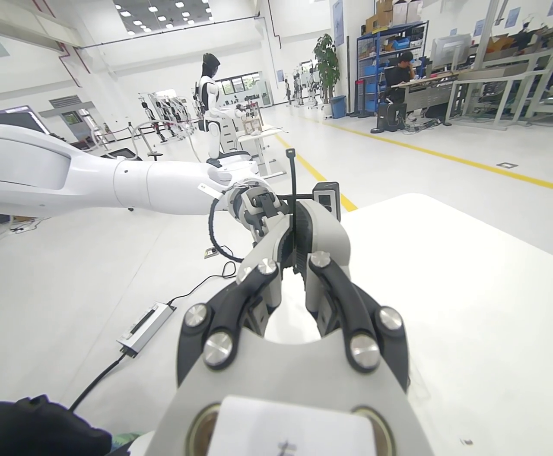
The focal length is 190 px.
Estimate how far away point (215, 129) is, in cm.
263.5
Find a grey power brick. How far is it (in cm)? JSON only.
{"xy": [144, 329], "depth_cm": 107.7}
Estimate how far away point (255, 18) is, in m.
5.245
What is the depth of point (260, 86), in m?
5.925
